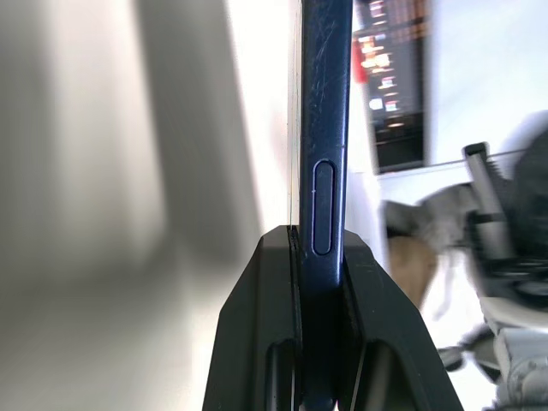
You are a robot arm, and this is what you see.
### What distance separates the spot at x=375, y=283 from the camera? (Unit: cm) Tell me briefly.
Seen from the camera, the spot at x=375, y=283 lies at a depth of 6.8 centimeters.

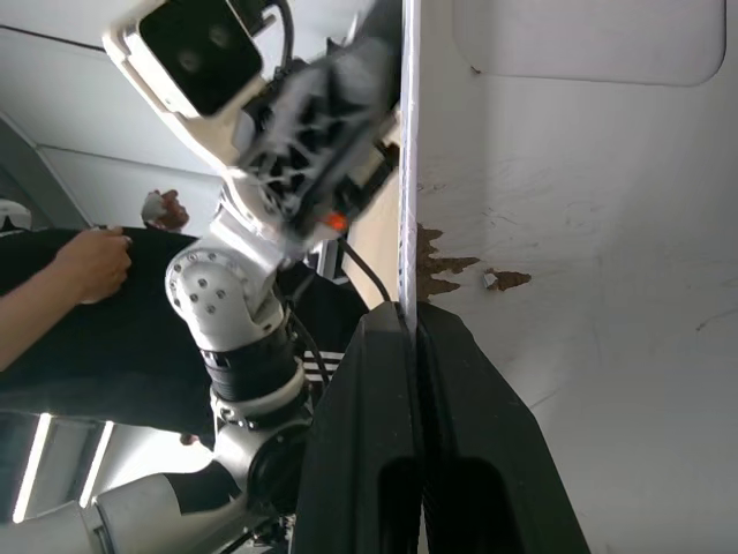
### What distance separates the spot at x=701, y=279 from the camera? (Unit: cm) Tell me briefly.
Seen from the camera, the spot at x=701, y=279 lies at a depth of 11.9 centimeters.

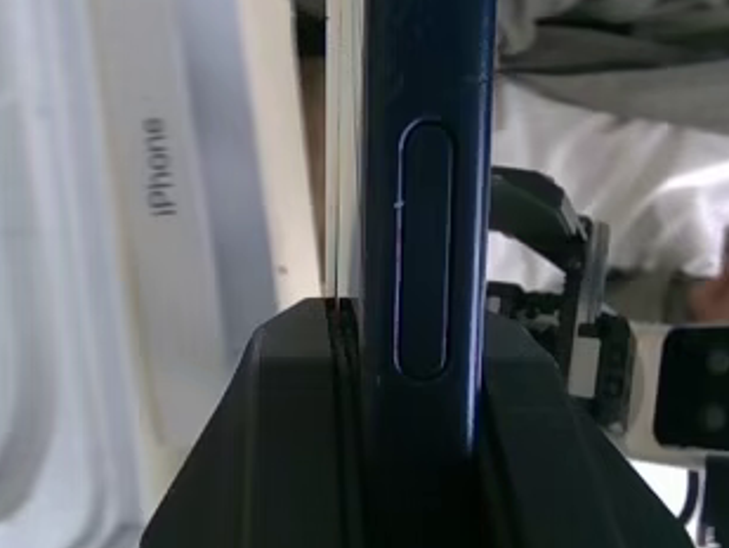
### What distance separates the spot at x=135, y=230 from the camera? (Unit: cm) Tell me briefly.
Seen from the camera, the spot at x=135, y=230 lies at a depth of 29.5 centimeters.

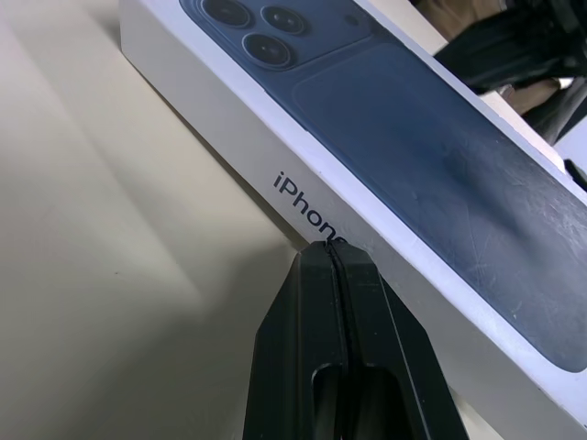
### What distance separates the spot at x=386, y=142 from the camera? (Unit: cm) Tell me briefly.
Seen from the camera, the spot at x=386, y=142 lies at a depth of 11.0 centimeters.

